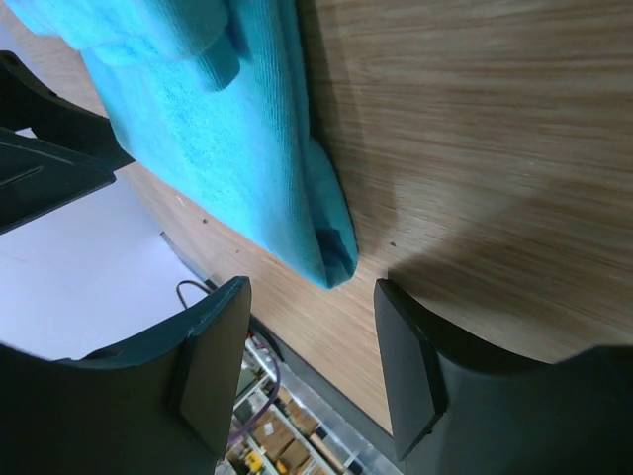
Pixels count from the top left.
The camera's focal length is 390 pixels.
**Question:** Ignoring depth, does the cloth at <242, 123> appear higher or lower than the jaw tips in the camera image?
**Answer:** higher

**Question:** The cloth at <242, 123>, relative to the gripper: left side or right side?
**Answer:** left

